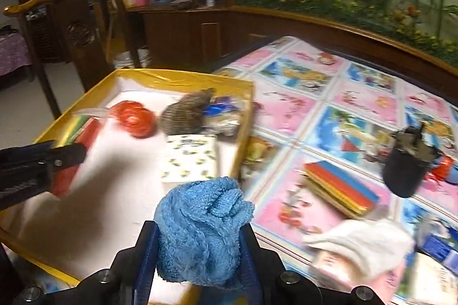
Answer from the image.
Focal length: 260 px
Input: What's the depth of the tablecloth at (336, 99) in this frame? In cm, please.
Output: about 39.4 cm
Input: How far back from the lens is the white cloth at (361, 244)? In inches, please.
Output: about 5.9 in
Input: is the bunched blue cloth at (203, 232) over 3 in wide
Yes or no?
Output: no
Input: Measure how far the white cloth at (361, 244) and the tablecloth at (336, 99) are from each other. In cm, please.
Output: about 32.5 cm
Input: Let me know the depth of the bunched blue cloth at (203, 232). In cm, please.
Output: about 10.1 cm
